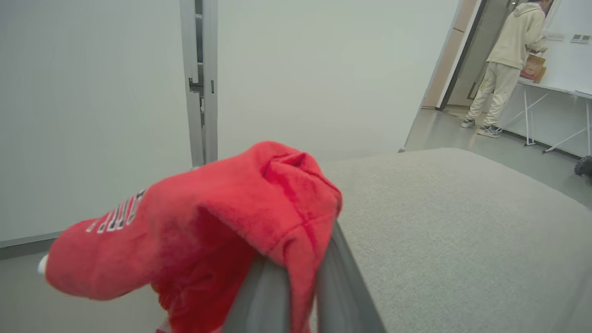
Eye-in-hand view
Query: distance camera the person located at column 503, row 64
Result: 96.1 in
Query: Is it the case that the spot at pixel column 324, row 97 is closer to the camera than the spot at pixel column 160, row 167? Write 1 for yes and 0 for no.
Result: 0
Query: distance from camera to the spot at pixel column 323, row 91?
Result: 32.0 in
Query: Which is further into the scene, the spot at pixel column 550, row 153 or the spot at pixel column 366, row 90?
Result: The spot at pixel column 550, row 153
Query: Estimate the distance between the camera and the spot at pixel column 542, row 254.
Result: 15.7 in
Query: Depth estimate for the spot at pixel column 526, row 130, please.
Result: 105.5 in
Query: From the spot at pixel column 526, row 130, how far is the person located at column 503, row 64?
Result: 35.3 in
